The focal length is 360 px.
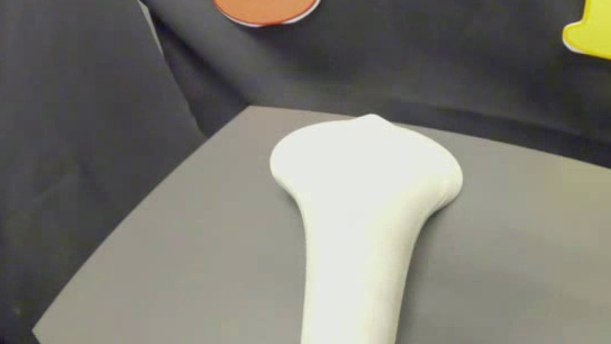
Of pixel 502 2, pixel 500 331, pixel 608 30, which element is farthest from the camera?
pixel 502 2

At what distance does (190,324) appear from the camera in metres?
0.176

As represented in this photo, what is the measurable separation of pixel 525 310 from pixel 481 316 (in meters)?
0.024

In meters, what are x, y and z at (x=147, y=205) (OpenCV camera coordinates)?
(-0.135, 0.027, 0.287)

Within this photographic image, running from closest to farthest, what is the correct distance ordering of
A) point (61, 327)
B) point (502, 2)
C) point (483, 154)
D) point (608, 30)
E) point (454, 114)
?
point (61, 327) → point (483, 154) → point (608, 30) → point (502, 2) → point (454, 114)

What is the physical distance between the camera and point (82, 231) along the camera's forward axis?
0.692 m

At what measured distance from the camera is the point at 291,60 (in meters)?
0.646

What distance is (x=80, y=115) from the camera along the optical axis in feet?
2.052

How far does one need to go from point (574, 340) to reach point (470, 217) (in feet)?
0.352

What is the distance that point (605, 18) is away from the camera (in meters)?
0.302

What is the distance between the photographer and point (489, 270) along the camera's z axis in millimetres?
170

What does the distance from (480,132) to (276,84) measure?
0.392 meters

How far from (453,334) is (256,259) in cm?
12.3

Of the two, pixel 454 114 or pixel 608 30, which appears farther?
pixel 454 114

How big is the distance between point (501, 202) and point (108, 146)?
0.744 meters

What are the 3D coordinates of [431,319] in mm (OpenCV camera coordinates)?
(60, 81, 153)

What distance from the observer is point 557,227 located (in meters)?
0.182

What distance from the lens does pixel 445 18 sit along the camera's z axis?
45.8 centimetres

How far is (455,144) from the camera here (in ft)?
0.895

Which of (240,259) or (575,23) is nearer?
(240,259)

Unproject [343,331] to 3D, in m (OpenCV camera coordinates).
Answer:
(0.013, 0.066, 0.120)

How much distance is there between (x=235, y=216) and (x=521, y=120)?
0.483 m

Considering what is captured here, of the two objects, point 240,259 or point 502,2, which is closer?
point 240,259
